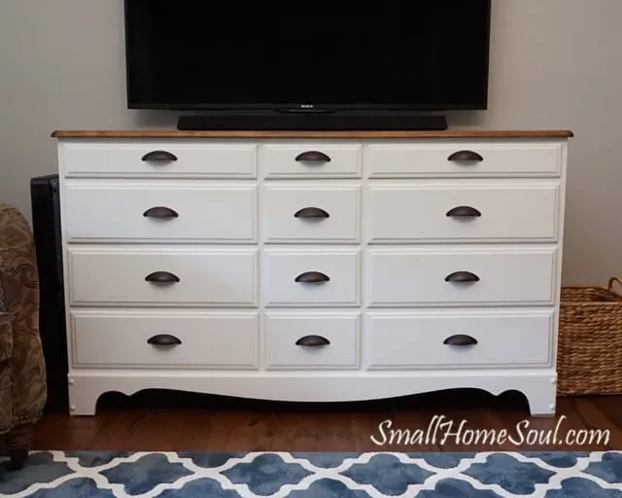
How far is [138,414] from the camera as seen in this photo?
8.12 feet

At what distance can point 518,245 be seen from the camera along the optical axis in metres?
2.37

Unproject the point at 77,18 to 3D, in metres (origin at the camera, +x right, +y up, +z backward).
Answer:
(-0.89, 0.88, -2.86)

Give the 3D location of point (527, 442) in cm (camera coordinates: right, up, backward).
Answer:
(65, -58, -224)

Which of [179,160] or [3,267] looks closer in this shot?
[3,267]

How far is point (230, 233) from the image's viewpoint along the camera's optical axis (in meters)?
2.35

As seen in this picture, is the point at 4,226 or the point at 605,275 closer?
the point at 4,226

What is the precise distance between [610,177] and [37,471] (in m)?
2.34

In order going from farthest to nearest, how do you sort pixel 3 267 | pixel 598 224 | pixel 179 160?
pixel 598 224
pixel 179 160
pixel 3 267

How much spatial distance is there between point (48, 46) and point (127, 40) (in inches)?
15.6

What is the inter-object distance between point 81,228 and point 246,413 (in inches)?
31.7

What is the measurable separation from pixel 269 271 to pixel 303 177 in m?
0.32

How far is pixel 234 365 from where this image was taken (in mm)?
2416

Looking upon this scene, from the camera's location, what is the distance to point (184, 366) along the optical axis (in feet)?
7.95

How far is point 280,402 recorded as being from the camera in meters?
2.59

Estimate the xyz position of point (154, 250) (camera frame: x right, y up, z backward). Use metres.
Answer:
(-0.49, 0.00, -2.36)

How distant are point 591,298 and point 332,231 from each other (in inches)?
45.2

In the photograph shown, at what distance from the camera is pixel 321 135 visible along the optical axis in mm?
2312

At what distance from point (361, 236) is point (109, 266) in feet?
2.62

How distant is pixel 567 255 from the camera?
9.95ft

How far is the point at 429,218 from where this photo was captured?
7.70 feet

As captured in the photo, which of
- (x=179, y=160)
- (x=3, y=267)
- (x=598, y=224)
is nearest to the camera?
(x=3, y=267)
